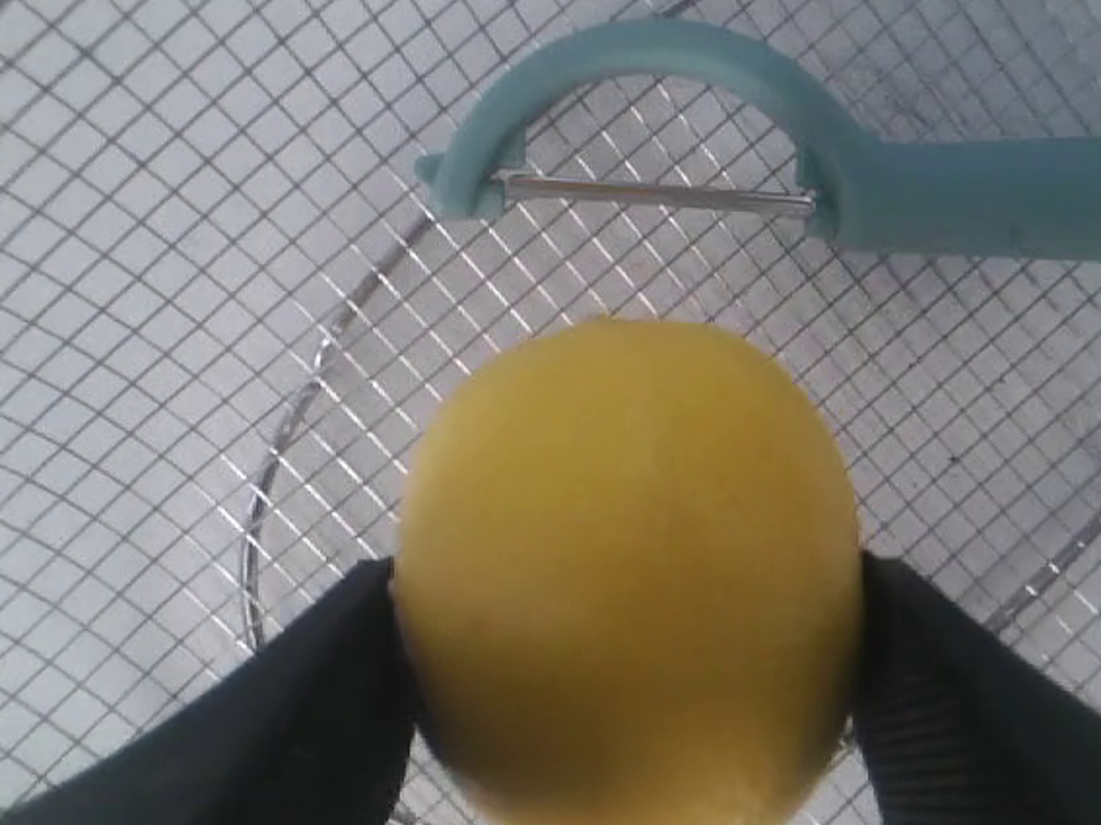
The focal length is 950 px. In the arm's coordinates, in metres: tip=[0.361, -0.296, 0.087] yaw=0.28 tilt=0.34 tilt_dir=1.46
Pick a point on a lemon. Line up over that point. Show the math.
Lemon: pixel (632, 579)
Spot straight below the gripper: (631, 627)
Gap right in the image ≈ -0.004 m
Gap up in the image ≈ 0.013 m
Image right, in the arm's axes = (cos(yaw), sin(yaw)) = (cos(0.28), sin(0.28)) = (0.961, 0.276)
Image up, in the arm's axes = (-sin(yaw), cos(yaw)) = (-0.276, 0.961)
Move = gap right × image right + gap up × image up = -0.004 × (0.961, 0.276) + 0.013 × (-0.276, 0.961) = (-0.007, 0.011) m
Target = tip + move = (0.361, -0.296) + (-0.007, 0.011) = (0.354, -0.285) m
Length of the move = √((-0.007)² + 0.011²) = 0.013 m
Lined up to begin with (within 0.02 m)? 0.013 < 0.02, so yes
